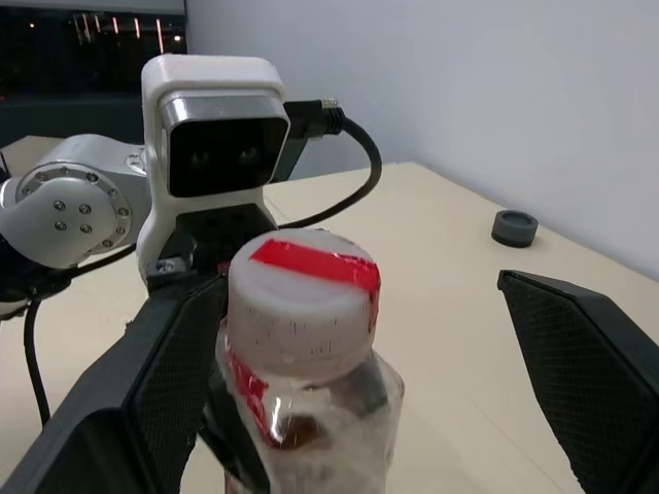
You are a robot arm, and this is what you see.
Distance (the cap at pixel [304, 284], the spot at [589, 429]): 65 mm
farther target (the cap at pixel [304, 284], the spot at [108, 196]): the spot at [108, 196]
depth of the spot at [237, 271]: 103 mm
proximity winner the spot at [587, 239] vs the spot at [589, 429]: the spot at [589, 429]
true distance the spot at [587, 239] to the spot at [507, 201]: 148 mm
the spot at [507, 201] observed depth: 715 mm
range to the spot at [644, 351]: 64 mm
